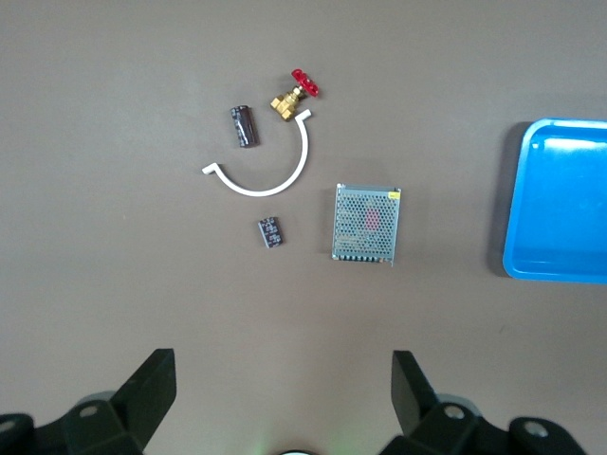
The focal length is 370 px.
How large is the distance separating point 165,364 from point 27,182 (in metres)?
0.662

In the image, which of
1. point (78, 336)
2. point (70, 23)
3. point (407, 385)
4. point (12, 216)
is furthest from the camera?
point (78, 336)

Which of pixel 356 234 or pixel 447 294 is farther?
pixel 447 294

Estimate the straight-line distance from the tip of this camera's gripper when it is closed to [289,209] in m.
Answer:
0.478

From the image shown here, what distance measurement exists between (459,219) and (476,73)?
0.237m

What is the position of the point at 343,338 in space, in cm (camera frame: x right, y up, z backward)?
(6.8, -19.7, -67.5)

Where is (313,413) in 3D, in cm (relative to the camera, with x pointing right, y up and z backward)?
(1.3, -35.2, -70.6)

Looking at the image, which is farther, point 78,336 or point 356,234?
point 78,336

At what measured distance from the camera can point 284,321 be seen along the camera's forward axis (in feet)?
2.199

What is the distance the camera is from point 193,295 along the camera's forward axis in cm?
66.3

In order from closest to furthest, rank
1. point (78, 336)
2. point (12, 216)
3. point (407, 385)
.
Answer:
point (407, 385)
point (12, 216)
point (78, 336)

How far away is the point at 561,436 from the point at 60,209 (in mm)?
740

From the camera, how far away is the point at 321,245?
0.642 metres

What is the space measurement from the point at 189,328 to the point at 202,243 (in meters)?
0.165

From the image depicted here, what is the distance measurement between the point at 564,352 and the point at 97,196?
2.915ft

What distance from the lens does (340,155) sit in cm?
61.2

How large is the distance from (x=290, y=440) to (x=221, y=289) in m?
0.335

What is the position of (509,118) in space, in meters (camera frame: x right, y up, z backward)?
(0.333, 0.186, -0.597)

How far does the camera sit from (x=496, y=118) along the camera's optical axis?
1.961ft

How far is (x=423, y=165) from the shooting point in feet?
2.012

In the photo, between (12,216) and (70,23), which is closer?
(70,23)

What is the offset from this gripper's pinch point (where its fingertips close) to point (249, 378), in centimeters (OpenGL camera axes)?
(-9.7, -21.6, -52.9)

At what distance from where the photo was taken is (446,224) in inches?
24.89

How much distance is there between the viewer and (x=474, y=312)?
2.173ft

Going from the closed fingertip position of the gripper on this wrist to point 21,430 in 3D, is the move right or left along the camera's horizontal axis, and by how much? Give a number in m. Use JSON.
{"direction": "left", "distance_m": 0.065}

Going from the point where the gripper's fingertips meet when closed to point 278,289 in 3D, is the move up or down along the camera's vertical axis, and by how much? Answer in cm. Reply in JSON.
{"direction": "down", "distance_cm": 4.2}

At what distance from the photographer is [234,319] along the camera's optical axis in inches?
26.43
